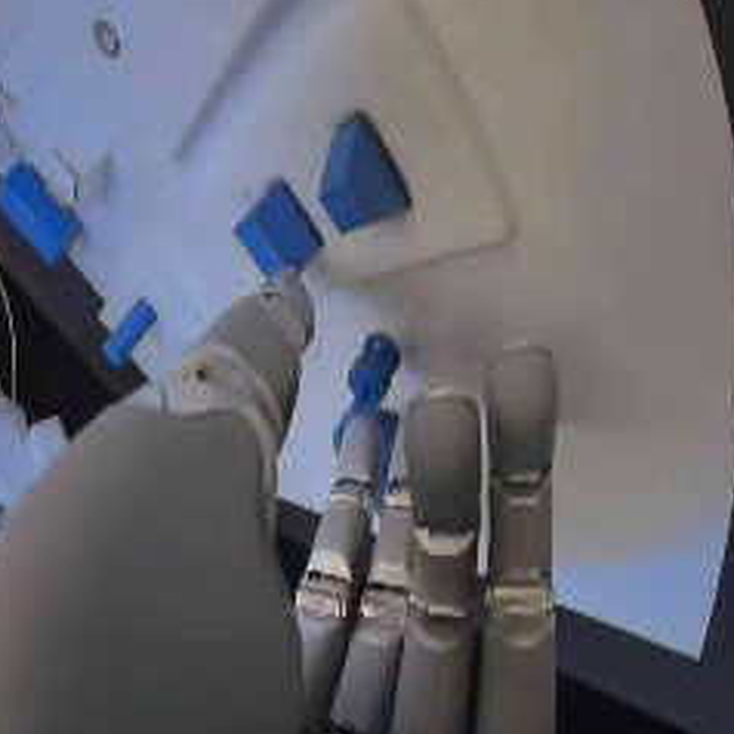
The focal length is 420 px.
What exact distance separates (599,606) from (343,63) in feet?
0.65

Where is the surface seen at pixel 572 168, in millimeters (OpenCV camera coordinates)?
(48, -37, 91)

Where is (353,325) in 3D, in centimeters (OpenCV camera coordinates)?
(-0.5, -1.3, 16.7)

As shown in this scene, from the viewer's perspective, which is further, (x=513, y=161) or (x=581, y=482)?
(x=581, y=482)

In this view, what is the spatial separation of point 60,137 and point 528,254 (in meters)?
0.21

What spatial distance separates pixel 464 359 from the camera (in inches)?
5.73

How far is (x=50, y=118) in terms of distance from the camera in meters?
0.16

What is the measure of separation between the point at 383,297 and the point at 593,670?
241mm

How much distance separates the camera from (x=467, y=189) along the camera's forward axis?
102mm

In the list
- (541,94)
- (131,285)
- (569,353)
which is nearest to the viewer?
(541,94)

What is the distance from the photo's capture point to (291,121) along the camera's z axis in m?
0.11

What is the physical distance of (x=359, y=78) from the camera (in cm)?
9.6

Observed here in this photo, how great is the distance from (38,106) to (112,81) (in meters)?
0.07

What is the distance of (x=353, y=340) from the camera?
0.17m

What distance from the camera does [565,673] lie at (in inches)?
10.19

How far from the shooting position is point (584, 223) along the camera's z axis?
9.7 centimetres

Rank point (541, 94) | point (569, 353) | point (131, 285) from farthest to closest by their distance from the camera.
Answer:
point (131, 285)
point (569, 353)
point (541, 94)

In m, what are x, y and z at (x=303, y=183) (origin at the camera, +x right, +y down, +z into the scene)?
(-0.017, -0.044, 0.124)

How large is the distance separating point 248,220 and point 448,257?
2.30 inches

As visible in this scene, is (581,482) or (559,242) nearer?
(559,242)

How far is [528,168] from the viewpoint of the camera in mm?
97

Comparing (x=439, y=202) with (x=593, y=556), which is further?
(x=593, y=556)

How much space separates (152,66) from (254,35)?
1.66 inches
